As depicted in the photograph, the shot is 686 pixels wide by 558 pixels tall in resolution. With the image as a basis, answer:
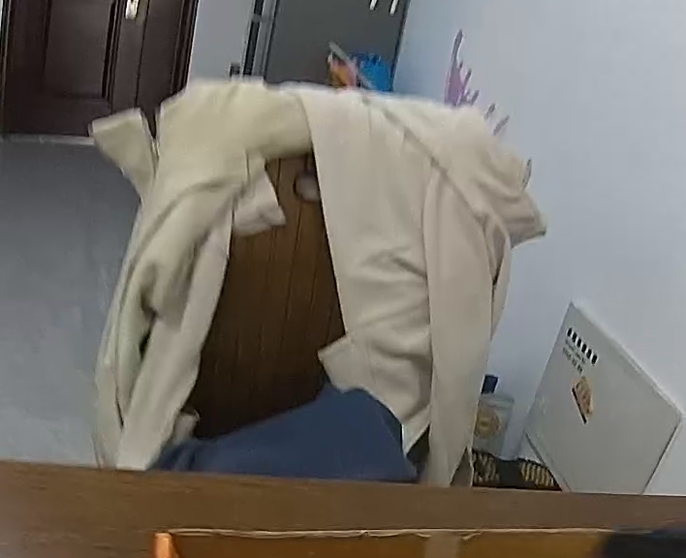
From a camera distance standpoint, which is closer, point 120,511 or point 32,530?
point 32,530

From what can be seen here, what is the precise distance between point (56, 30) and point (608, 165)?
12.093 ft

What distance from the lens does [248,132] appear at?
90.8 centimetres

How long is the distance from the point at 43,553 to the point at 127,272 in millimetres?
590

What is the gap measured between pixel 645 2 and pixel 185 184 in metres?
1.01

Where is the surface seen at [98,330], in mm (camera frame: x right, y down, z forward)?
(-760, 147, 2166)

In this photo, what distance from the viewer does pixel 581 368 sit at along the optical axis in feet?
4.55

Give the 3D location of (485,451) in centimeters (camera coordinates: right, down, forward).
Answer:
(32.2, 37.4, 155.4)

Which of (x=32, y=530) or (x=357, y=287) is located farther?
(x=357, y=287)

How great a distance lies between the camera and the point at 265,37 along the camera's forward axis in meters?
2.73

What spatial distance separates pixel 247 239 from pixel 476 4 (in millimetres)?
1541

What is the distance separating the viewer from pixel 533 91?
1742mm

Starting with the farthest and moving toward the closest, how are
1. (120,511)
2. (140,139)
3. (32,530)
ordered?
(140,139) → (120,511) → (32,530)

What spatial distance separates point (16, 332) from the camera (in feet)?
6.75

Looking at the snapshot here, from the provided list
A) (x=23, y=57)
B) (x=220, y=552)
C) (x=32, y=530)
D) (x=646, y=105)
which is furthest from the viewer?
(x=23, y=57)

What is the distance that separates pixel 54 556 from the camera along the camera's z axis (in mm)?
359

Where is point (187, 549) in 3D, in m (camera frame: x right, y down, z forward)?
(-0.072, 0.125, 0.314)

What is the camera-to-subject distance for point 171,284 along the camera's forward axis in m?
0.88

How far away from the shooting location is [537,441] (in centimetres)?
149.8

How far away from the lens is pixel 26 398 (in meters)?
1.77

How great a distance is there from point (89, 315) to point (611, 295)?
5.334 feet

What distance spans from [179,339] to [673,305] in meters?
0.82

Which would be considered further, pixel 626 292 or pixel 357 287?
pixel 626 292
